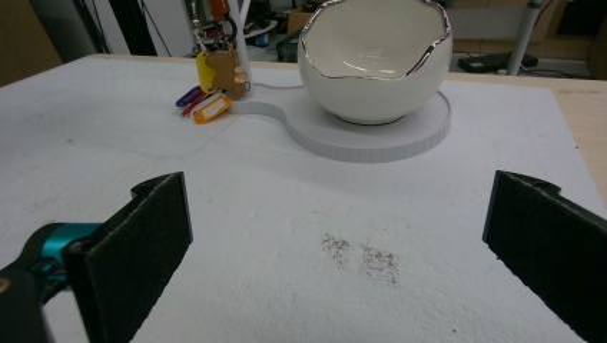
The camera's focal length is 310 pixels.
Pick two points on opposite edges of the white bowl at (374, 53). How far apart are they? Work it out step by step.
Real size ≈ 12.4 cm
Edges: (298, 62), (448, 62)
Size in pixels = 448 - 298 = 150 px
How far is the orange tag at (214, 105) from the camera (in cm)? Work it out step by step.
Real size ≈ 4.3 cm
Edges: (195, 119), (227, 97)
Size in pixels = sqrt((227 - 195)^2 + (119 - 97)^2) = 39 px
Distance = focal length * real size / size in pixels = 310 * 4.3 / 39 = 34.2 cm
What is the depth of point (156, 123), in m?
0.362
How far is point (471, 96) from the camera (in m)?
0.350
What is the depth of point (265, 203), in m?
0.240
